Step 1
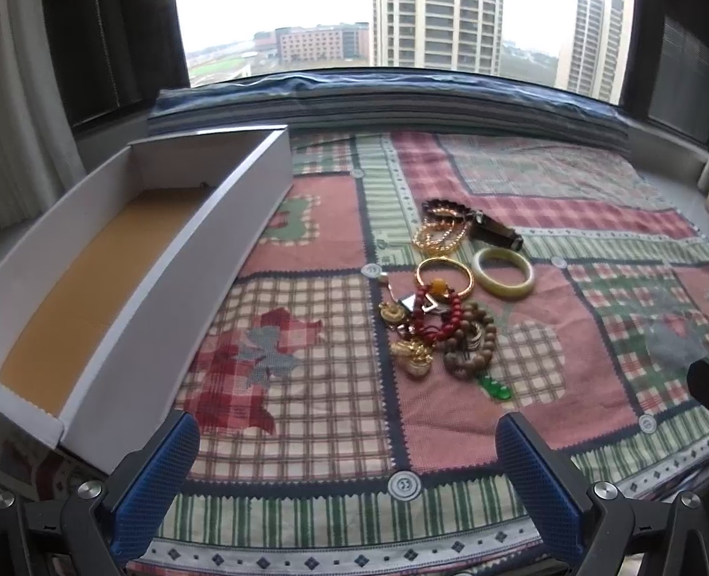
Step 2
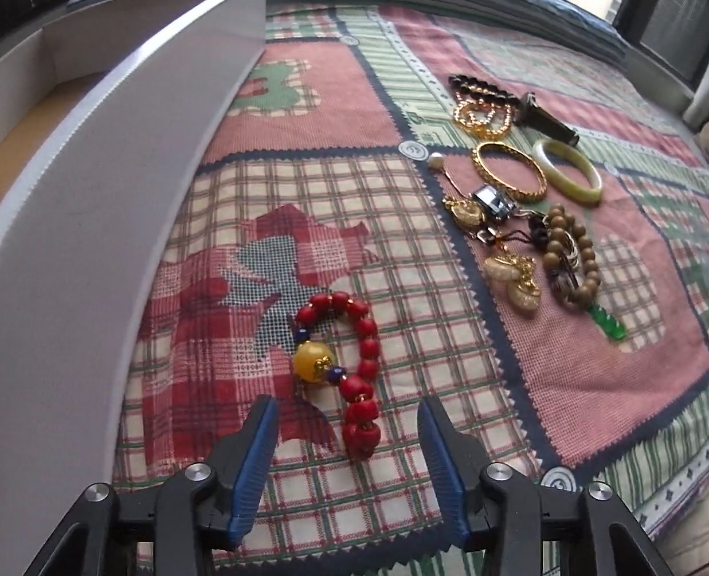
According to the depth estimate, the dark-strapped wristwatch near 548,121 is 27.8 centimeters from the camera.
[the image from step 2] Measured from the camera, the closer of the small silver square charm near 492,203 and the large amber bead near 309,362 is the large amber bead.
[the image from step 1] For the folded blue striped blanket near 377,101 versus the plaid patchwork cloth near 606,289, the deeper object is the folded blue striped blanket.
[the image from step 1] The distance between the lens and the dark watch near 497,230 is 41.7 centimeters.
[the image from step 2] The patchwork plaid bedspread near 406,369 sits 16.0 centimeters from the camera.
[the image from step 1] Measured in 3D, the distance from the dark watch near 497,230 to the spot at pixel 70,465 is 53.4 centimeters.
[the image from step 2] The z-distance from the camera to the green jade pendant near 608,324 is 18.9 centimeters.
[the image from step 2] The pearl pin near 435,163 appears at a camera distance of 24.0 centimeters.
